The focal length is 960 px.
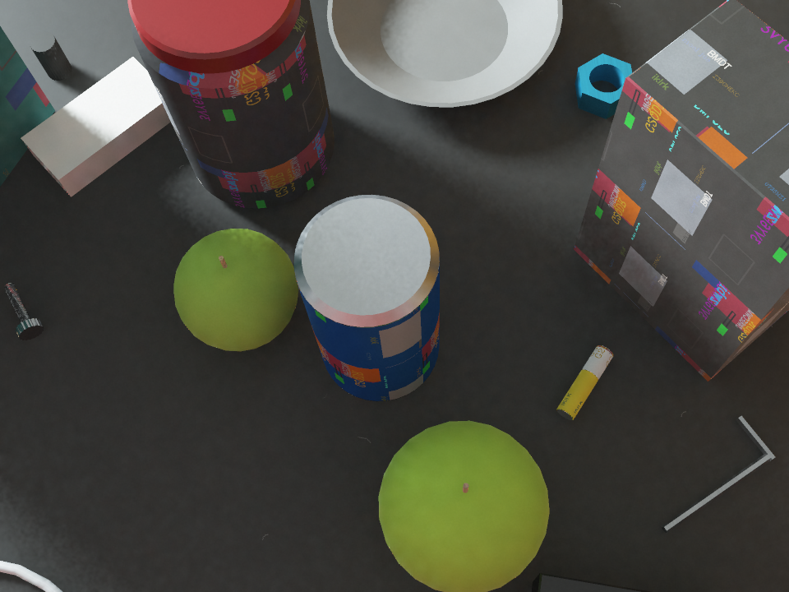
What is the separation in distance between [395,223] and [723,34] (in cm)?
16.3

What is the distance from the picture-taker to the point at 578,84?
0.59 m

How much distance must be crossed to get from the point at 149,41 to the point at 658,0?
1.135 feet

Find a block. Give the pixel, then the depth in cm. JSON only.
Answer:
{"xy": [99, 127], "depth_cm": 58.1}

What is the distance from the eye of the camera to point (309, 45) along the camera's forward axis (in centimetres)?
48.2

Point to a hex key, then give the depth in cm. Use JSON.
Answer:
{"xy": [729, 482], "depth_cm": 49.9}

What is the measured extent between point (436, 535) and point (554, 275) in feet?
0.61

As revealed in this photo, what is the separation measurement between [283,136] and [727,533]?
1.023 ft

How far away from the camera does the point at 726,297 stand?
1.479 ft

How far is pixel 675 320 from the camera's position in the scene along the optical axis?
0.51 m

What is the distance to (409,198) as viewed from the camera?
577 mm

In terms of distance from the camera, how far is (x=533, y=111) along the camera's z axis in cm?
59.7

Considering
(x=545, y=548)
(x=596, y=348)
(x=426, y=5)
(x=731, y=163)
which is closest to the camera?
(x=731, y=163)

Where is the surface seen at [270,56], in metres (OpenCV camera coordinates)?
(-0.060, -0.115, 0.460)

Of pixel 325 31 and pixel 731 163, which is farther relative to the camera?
pixel 325 31

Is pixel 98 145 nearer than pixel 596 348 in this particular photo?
No

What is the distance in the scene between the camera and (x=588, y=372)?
51.9 centimetres

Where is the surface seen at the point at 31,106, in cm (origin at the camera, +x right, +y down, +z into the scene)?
(-22.3, -11.6, 58.7)

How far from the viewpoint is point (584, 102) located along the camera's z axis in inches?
23.14
